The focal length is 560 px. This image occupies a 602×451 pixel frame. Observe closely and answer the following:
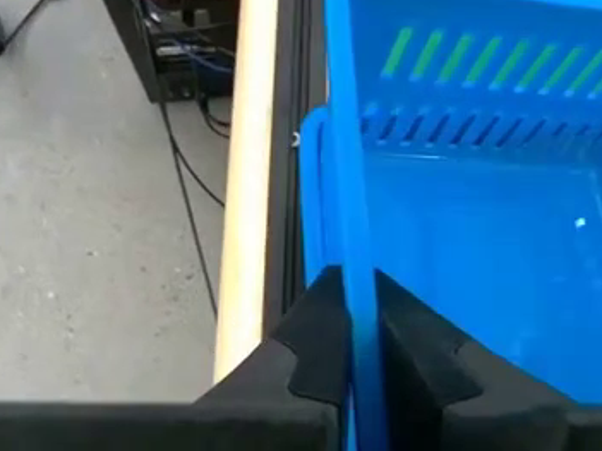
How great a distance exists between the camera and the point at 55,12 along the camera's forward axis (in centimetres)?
115.5

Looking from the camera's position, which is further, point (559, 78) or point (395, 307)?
point (559, 78)

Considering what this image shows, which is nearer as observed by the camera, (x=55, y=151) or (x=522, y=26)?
(x=522, y=26)

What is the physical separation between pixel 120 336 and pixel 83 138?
397 millimetres

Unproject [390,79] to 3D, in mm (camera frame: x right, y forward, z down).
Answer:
(23, 144, -38)

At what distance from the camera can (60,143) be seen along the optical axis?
1085 millimetres

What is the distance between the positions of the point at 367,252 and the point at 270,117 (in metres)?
0.110

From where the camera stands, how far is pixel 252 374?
0.217ft

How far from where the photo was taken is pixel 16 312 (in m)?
0.999

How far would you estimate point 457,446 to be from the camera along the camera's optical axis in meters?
0.057

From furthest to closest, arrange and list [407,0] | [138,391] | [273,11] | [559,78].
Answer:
[138,391] > [273,11] > [559,78] > [407,0]

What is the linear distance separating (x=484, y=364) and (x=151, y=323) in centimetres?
99.1

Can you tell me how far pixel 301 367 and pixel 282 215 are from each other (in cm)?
11.6

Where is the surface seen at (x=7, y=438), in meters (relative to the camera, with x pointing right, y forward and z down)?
(-0.019, 0.036, 0.014)

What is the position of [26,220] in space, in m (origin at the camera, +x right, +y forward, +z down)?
(-0.515, 1.043, -0.010)

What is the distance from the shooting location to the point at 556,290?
167 millimetres

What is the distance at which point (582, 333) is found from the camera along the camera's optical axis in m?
0.164

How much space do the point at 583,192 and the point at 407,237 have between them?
62mm

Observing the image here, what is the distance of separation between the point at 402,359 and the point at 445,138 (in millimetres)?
105

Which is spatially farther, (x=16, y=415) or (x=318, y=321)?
(x=318, y=321)

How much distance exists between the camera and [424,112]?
156 millimetres

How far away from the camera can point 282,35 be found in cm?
20.3

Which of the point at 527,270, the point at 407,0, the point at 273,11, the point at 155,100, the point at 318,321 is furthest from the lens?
the point at 155,100
